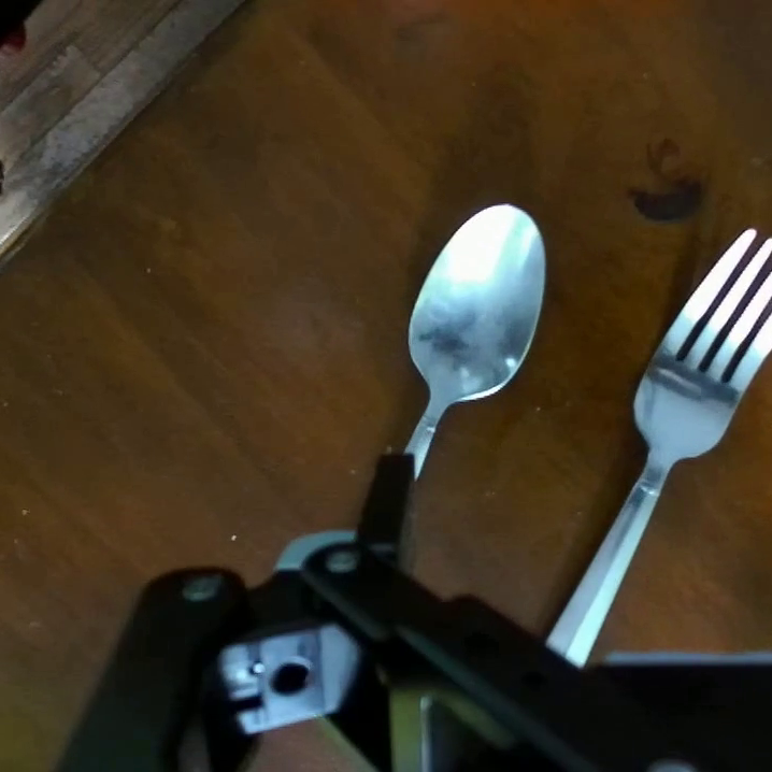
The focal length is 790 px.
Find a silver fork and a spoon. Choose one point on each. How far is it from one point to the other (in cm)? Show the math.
Silver fork: pixel (689, 390), depth ≈ 21.9 cm
Spoon: pixel (474, 315), depth ≈ 21.2 cm
Offset across the image ≈ 6.3 cm
Depth offset = 21.9 − 21.2 = 0.7 cm
Distance = √(offset across the image² + depth offset²) = √(6.3² + 0.7²) = 6.3 cm
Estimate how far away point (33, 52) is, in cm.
100.0
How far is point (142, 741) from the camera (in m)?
0.08
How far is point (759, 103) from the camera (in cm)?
21.5
